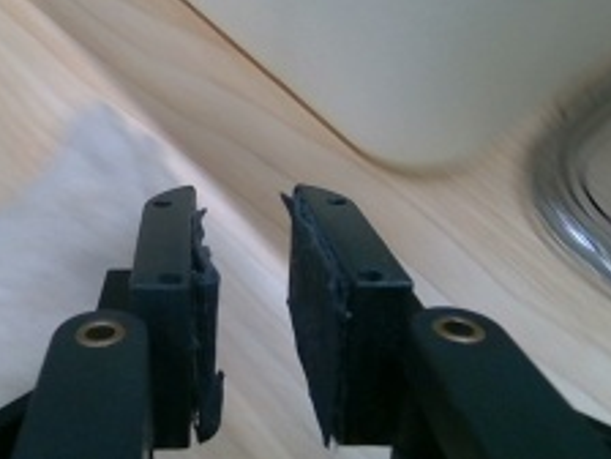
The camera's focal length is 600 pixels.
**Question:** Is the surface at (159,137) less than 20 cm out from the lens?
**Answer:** Yes

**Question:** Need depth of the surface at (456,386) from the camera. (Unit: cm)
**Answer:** 6.5 cm

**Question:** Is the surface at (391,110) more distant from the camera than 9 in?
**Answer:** No

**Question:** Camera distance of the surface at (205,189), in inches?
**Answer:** 6.6 in

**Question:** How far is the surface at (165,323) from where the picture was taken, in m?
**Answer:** 0.070 m

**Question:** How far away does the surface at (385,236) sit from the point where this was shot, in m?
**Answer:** 0.167 m

